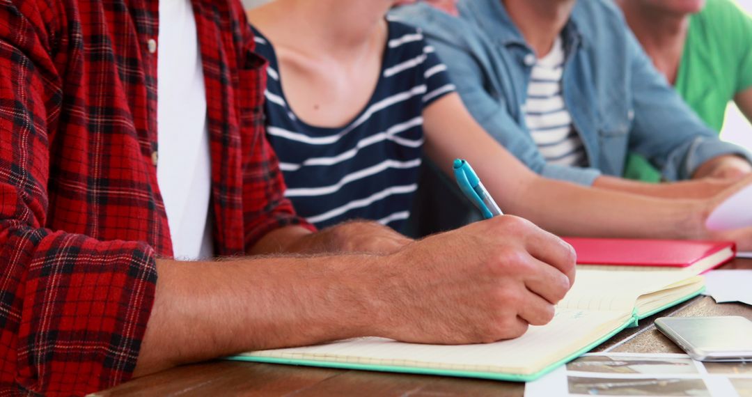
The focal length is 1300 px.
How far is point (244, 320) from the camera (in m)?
0.673
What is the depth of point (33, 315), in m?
0.665
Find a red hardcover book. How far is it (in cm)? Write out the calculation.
Location: (649, 252)
Edge pixels: (564, 239), (734, 253)
Span in the image = sqrt((734 - 564)^2 + (253 - 239)^2) = 171 px
Real span: about 12.8 cm
Depth = focal length * real span / span in the image = 1300 * 12.8 / 171 = 97.3 cm
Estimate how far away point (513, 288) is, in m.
0.678
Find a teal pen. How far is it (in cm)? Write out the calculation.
Location: (475, 189)
Edge pixels: (454, 160), (494, 216)
Span in the image = sqrt((494 - 454)^2 + (216 - 160)^2) = 69 px
Real span: about 3.8 cm
Depth = focal length * real span / span in the image = 1300 * 3.8 / 69 = 71.6 cm
